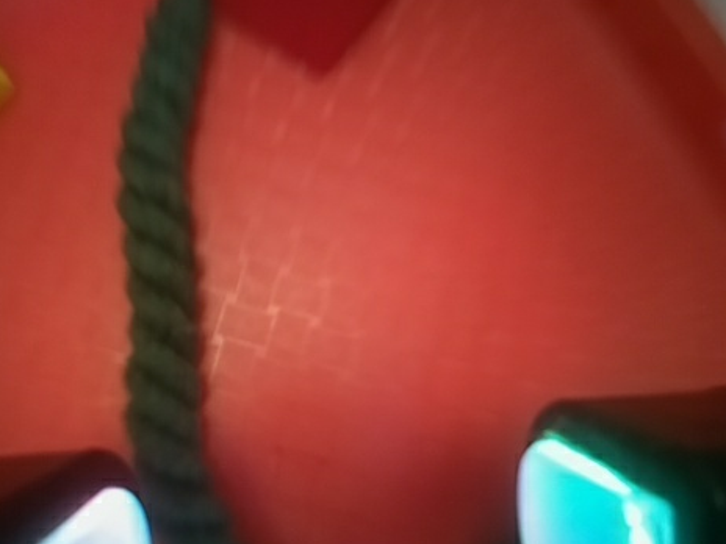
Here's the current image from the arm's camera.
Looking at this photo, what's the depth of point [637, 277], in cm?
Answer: 11.6 cm
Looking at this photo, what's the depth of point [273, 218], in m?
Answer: 0.105 m
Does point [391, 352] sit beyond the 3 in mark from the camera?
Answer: yes
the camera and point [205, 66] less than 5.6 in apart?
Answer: yes
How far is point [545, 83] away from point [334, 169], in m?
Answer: 0.055 m
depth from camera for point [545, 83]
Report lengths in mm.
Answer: 122 mm
